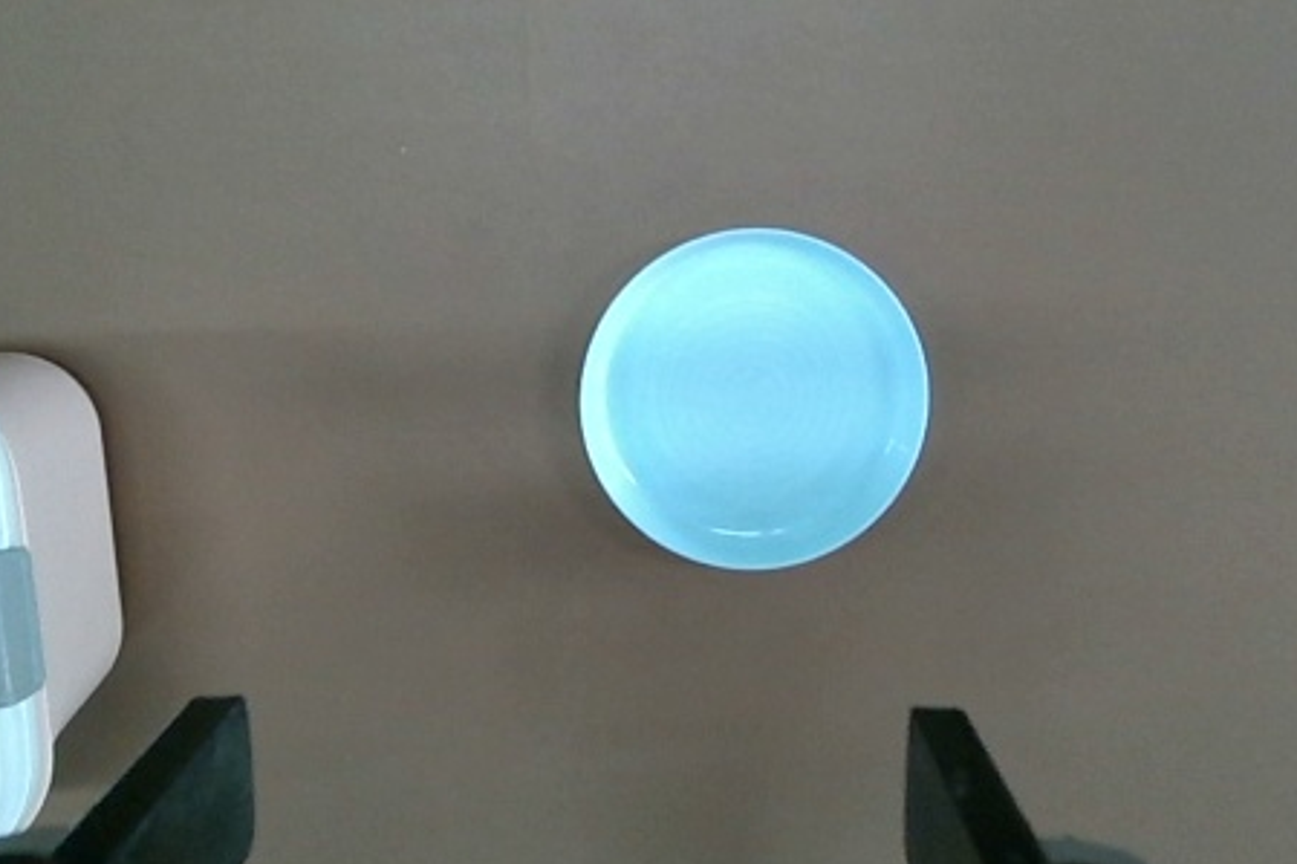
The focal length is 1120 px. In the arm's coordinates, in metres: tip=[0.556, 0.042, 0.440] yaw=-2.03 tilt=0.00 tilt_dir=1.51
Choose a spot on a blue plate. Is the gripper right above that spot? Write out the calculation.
Blue plate: pixel (755, 394)
Where the gripper would land: (635, 342)
Gap right in the image ~ 0.064 m
Gap up in the image ~ -0.030 m
Image right, in the arm's axes = (cos(yaw), sin(yaw)) = (cos(-2.03), sin(-2.03)) = (-0.443, -0.896)
Image up, in the arm's axes = (-sin(yaw), cos(yaw)) = (0.896, -0.443)
Move = gap right * image right + gap up * image up = 0.064 * (-0.443, -0.896) + (-0.030) * (0.896, -0.443) = (-0.055, -0.044) m
Goal = tip + move = (0.556, 0.042) + (-0.055, -0.044) = (0.501, -0.002) m
Length of the move = sqrt((-0.055)**2 + (-0.044)**2) = 0.070 m
Lined up (within 0.02 m)? 0.070 >= 0.02, so no
